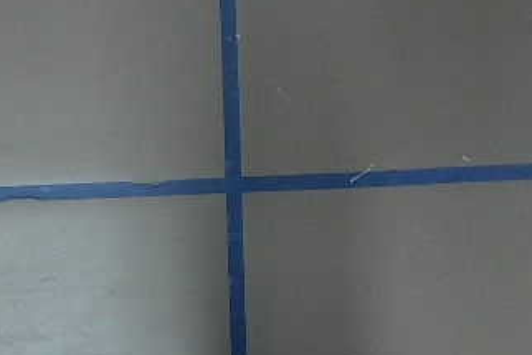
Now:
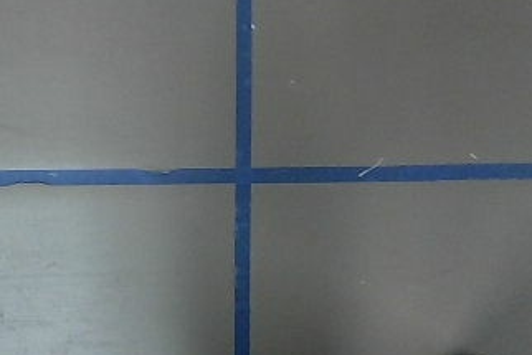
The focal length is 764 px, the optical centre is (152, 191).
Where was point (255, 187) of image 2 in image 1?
[245, 196]
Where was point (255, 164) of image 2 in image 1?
[245, 173]
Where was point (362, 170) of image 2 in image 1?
[353, 176]
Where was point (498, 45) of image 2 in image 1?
[487, 46]
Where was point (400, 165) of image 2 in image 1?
[392, 170]
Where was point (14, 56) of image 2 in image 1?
[2, 74]
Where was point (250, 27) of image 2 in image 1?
[236, 36]
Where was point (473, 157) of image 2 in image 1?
[466, 159]
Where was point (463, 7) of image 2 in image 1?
[450, 9]
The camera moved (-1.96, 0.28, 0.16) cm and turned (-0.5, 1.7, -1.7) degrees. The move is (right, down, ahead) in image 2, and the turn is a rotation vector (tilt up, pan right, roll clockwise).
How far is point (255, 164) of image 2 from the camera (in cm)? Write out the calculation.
Same point in image 1: (245, 173)
Lens distortion: small
With the camera's turn undone = (245, 173) rotated by (0.5, -1.7, 1.7) degrees = (223, 169)
Shift in x = 223 - 255 = -32 px
Pixels from centre = 223 - 152 = 71 px
Depth = (focal length · move right - pixels from centre · move ahead) / shift = (764 · (-1.96) - 71 · 0.16) / (-32) = (-1497.44 - 11.36) / (-32) = -1508.8 / (-32) = 47.1 cm
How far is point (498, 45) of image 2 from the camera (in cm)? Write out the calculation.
Same point in image 1: (487, 46)
Lens distortion: small
With the camera's turn undone = (487, 46) rotated by (0.5, -1.7, 1.7) degrees = (465, 51)
Shift in x = 465 - 498 = -33 px
Pixels from centre = 465 - 152 = 313 px
Depth = (focal length · move right - pixels from centre · move ahead) / shift = (764 · (-1.96) - 313 · 0.16) / (-33) = (-1497.44 - 50.08) / (-33) = -1547.52 / (-33) = 46.9 cm
